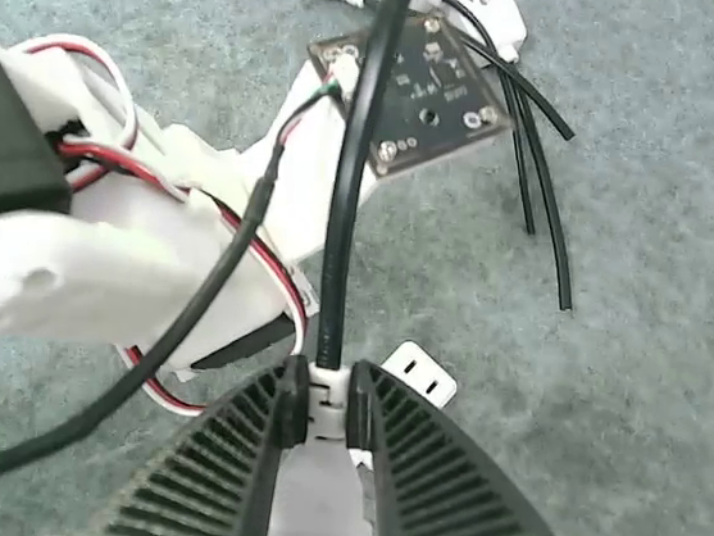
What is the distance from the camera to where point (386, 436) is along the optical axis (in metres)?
0.104

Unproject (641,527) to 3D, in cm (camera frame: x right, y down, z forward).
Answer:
(12.0, 10.9, 24.6)

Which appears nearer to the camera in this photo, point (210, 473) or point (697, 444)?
point (210, 473)

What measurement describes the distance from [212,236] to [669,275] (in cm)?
23.3

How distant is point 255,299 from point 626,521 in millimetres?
194

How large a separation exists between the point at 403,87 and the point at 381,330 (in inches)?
5.68

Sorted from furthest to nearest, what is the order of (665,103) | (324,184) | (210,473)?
1. (665,103)
2. (324,184)
3. (210,473)

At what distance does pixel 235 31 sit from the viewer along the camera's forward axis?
0.305 metres

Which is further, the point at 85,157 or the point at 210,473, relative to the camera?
the point at 85,157

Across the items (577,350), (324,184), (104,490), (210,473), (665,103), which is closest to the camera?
(210,473)

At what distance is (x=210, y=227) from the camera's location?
0.136m

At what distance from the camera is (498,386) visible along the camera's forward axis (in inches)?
10.19

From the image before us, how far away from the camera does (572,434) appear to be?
0.255 meters

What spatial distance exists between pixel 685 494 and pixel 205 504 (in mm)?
240

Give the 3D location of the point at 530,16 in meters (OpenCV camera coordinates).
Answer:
(0.094, -0.136, 0.320)

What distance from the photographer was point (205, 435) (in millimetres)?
99

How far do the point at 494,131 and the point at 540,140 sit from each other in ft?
0.576

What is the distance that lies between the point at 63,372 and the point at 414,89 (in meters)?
0.199

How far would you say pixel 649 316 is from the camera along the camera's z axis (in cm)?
27.4

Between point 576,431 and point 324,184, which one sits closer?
point 324,184

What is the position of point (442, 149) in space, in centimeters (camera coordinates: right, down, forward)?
(2.0, -2.7, 13.4)

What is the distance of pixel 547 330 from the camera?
0.880 feet

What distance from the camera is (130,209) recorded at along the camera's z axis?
12.5 centimetres
